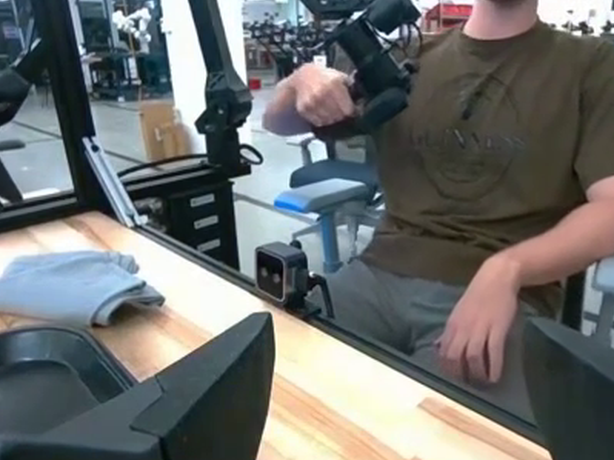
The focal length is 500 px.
### Length of the straight line joining the seated person at 516,151 and the spot at pixel 86,179, in inches? Tell me briefly.
About 24.1 inches.

### Length of the straight line joining the spot at pixel 3,397 and the spot at pixel 45,30, in inches? Tell me briefly.
About 20.6 inches.

### Length of the straight line joining the spot at pixel 219,214 and the spot at pixel 427,102, in inches? Tell me briefly.
About 17.2 inches.

